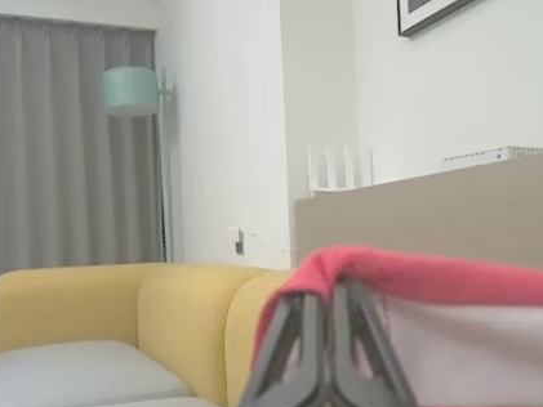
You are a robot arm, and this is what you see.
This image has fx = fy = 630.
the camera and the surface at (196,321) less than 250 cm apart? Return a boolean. true
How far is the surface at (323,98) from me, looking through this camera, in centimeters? 215 cm
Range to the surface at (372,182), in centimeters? 208 cm
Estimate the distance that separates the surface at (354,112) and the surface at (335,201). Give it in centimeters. 51 cm
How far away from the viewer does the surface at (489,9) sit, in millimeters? 1543 mm
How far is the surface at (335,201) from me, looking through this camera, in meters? 1.80 m
